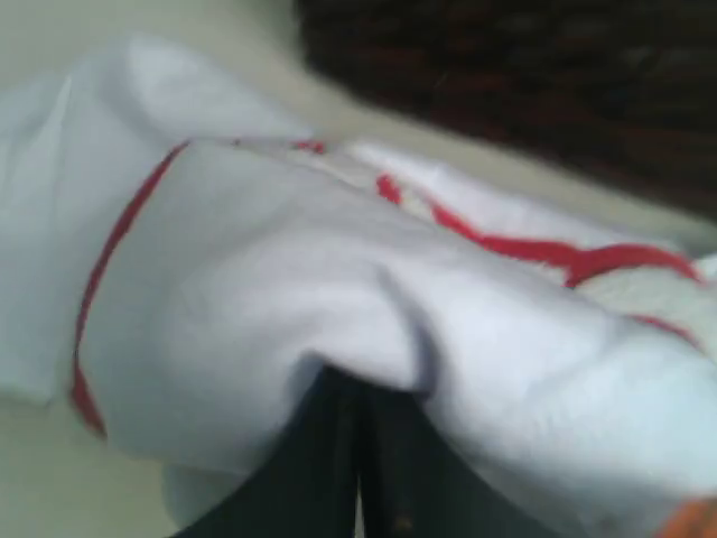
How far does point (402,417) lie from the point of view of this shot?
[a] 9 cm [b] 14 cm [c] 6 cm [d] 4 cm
a
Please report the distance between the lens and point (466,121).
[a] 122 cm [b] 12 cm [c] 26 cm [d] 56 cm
c
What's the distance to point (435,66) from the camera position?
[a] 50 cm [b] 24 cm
b
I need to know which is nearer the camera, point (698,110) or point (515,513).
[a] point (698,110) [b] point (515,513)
b
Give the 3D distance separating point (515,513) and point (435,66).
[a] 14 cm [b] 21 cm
b
